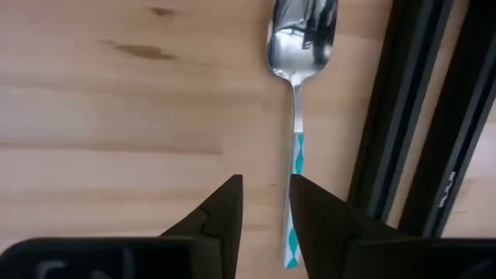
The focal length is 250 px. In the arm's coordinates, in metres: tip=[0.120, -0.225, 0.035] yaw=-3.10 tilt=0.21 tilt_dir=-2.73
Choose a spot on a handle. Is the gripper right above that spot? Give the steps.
Handle: pixel (291, 246)
Going straight down, the gripper lands at: (244, 146)
Gap right in the image ≈ 0.036 m
Gap up in the image ≈ -0.080 m
Image right, in the arm's axes = (cos(yaw), sin(yaw)) = (cos(-3.10), sin(-3.10)) = (-0.999, -0.042)
Image up, in the arm's axes = (-sin(yaw), cos(yaw)) = (0.042, -0.999)
Move = gap right * image right + gap up * image up = 0.036 * (-0.999, -0.042) + (-0.080) * (0.042, -0.999) = (-0.039, 0.078) m
New position = tip + move = (0.120, -0.225) + (-0.039, 0.078) = (0.081, -0.147) m
Length of the move = sqrt((-0.039)^2 + 0.078^2) = 0.087 m
Lined up (within 0.02 m)? 0.087 >= 0.02, so no
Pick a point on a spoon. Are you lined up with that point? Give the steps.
Spoon: pixel (302, 27)
Going straight down, the gripper lands at: (244, 146)
Gap right in the image ≈ 0.033 m
Gap up in the image ≈ 0.072 m
Image right, in the arm's axes = (cos(yaw), sin(yaw)) = (cos(-3.10), sin(-3.10)) = (-0.999, -0.042)
Image up, in the arm's axes = (-sin(yaw), cos(yaw)) = (0.042, -0.999)
Move = gap right * image right + gap up * image up = 0.033 * (-0.999, -0.042) + 0.072 * (0.042, -0.999) = (-0.030, -0.073) m
New position = tip + move = (0.120, -0.225) + (-0.030, -0.073) = (0.090, -0.298) m
Length of the move = sqrt((-0.030)^2 + (-0.073)^2) = 0.079 m
Lined up (within 0.02 m)? 0.079 >= 0.02, so no
